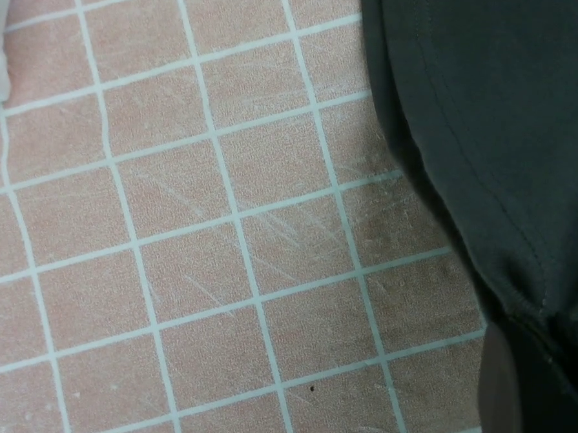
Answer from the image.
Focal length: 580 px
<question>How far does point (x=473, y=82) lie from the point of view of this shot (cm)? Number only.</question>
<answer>26.0</answer>
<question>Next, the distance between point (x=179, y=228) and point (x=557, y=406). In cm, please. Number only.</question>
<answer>20.8</answer>
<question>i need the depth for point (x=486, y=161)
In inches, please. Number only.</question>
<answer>10.0</answer>
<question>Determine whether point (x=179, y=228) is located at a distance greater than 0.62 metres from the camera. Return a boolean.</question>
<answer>false</answer>
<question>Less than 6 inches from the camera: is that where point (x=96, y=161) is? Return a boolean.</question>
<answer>false</answer>
